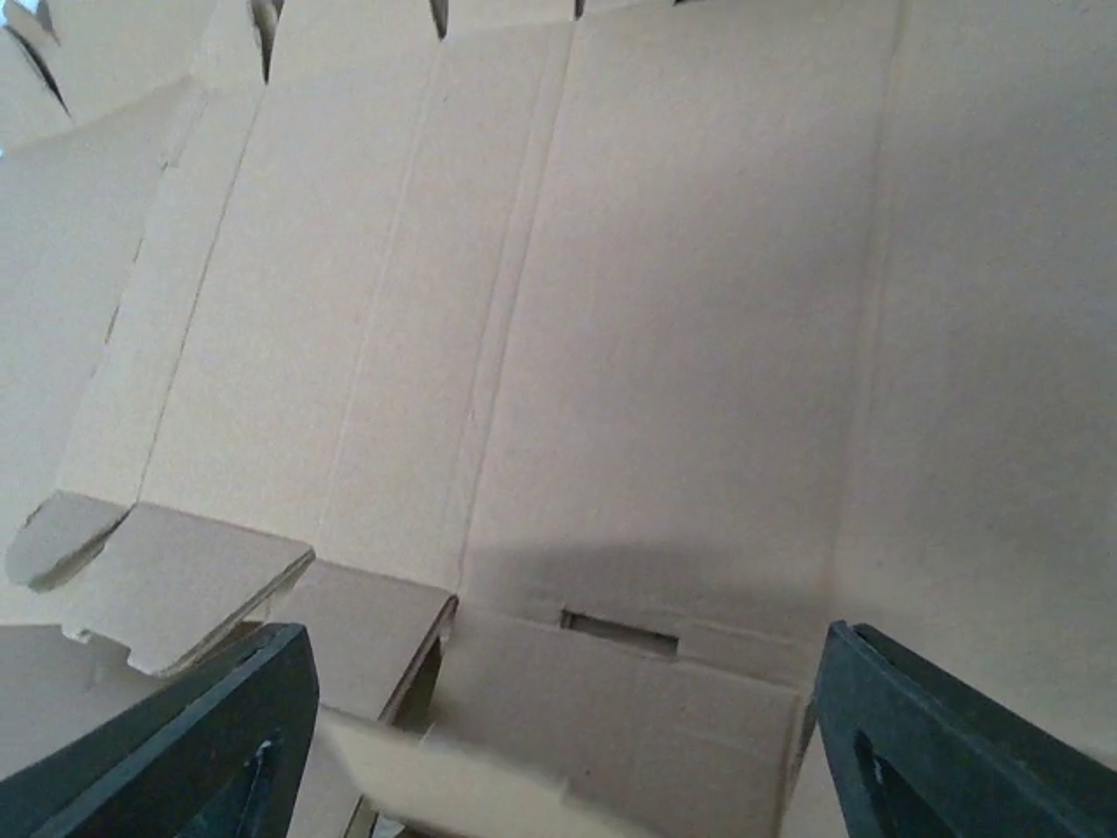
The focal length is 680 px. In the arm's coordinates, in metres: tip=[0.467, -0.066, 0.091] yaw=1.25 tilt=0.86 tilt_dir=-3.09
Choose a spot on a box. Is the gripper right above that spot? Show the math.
Box: at (657, 332)
Going straight down, the gripper lands at: (679, 665)
Gap right in the picture ≈ 0.000 m
Gap up in the picture ≈ 0.079 m
Picture right, in the arm's axes = (cos(yaw), sin(yaw)) = (cos(1.25), sin(1.25)) = (0.315, 0.949)
Picture up, in the arm's axes = (-sin(yaw), cos(yaw)) = (-0.949, 0.315)
Move = gap right × picture right + gap up × picture up = 0.000 × (0.315, 0.949) + 0.079 × (-0.949, 0.315) = (-0.075, 0.025) m
Goal = tip + move = (0.467, -0.066) + (-0.075, 0.025) = (0.392, -0.041) m
Length of the move = √((-0.075)² + 0.025²) = 0.079 m
Lined up (within 0.02 m)? 0.079 ≥ 0.02, so no
